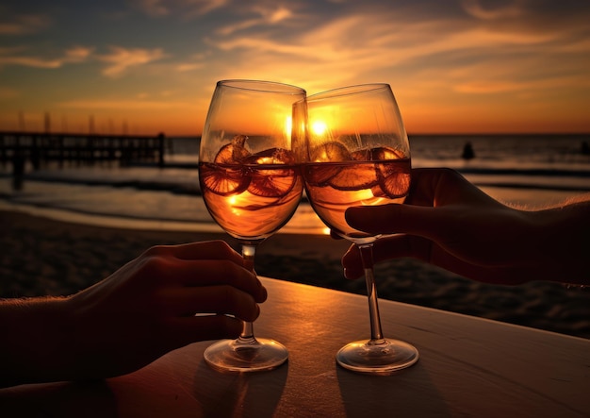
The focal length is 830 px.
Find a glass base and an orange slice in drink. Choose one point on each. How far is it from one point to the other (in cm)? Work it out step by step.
Glass base: at (245, 355), depth ~ 59.7 cm
Orange slice in drink: at (227, 169), depth ~ 64.1 cm
Difference in the image plane ~ 13.7 cm
Depth difference = 64.1 - 59.7 = 4.4 cm
Straight-line distance = sqrt(difference in the image plane**2 + depth difference**2) = sqrt(13.7**2 + 4.4**2) = 14.4 cm
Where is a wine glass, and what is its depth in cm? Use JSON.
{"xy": [250, 188], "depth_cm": 63.6}
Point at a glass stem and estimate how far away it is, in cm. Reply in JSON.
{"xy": [371, 293], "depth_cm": 60.7}
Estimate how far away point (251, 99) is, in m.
0.646
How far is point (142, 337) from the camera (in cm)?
54.0
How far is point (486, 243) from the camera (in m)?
0.601
